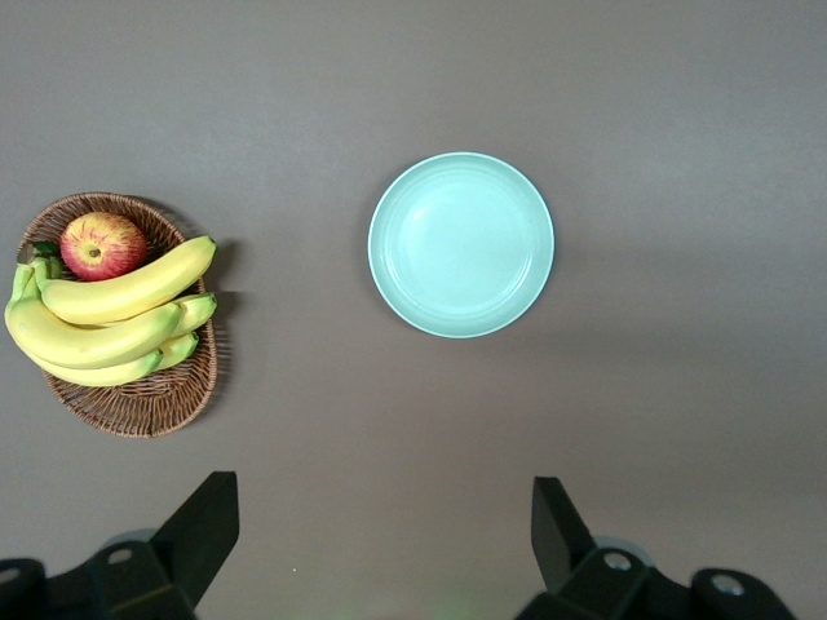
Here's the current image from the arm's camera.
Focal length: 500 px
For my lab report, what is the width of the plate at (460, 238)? ~0.198 metres.
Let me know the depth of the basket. ~0.593 metres.
